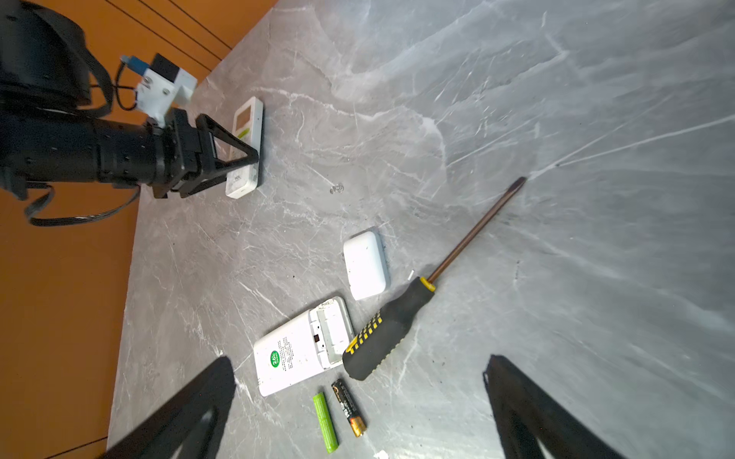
Would a small leftward step of the gripper, as seen by the wrist camera, shrink its side-to-side gap to the opened remote?
=> Yes.
Would it be wrong to say the gripper is to the right of the opened remote in the wrist camera image?
=> No.
